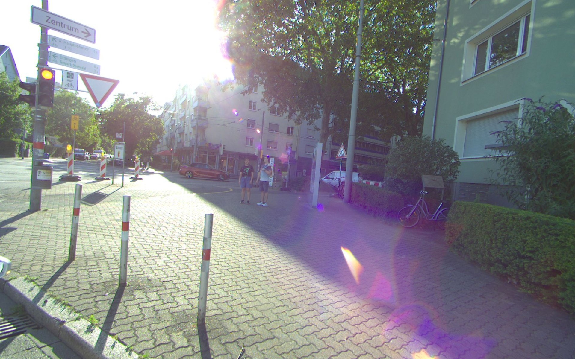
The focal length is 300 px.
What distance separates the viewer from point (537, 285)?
13.0 ft

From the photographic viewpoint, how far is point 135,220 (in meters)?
6.61

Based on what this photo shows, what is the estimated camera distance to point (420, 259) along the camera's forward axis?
546 centimetres

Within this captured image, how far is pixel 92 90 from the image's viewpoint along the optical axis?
6.97 m

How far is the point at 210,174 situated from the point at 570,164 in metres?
24.0

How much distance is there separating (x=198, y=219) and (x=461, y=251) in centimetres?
572

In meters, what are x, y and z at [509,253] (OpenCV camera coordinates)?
(3.19, 0.92, 4.27)

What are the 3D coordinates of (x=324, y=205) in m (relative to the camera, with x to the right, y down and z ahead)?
(1.48, 0.73, 12.31)

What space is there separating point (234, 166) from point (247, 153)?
9.20ft

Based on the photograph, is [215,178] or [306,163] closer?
[215,178]

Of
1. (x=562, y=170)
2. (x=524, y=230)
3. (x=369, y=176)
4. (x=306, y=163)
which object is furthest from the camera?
(x=306, y=163)

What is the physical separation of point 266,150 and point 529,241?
1764 inches

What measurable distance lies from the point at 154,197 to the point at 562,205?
10.8 meters

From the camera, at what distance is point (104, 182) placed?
49.5ft

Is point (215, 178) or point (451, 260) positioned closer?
point (451, 260)

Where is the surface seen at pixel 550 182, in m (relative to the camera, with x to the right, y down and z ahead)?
(4.23, -0.08, 4.77)

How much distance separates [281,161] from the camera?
4948 cm

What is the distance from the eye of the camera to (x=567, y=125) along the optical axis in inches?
180

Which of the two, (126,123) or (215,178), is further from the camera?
(126,123)

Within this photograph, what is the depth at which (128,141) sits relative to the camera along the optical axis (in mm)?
42891

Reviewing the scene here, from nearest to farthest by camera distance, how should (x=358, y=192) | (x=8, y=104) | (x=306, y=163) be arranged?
1. (x=358, y=192)
2. (x=8, y=104)
3. (x=306, y=163)

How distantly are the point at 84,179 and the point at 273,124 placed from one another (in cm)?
3489

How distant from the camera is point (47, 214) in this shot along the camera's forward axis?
21.4ft
